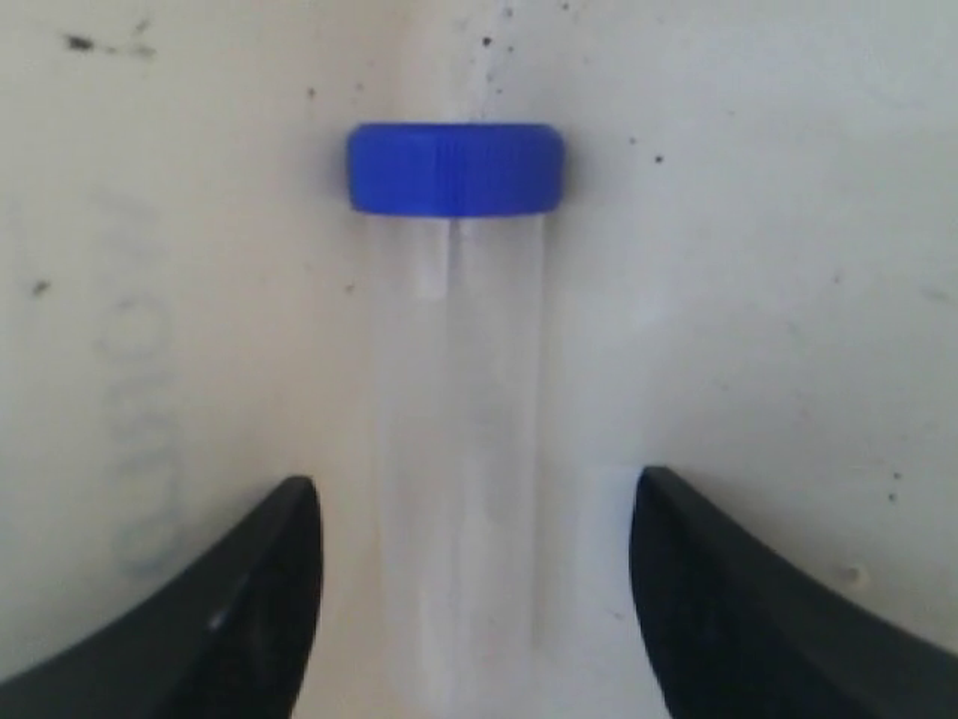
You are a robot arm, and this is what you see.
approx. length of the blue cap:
31 millimeters
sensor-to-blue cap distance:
98 millimeters
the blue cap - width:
12 millimeters
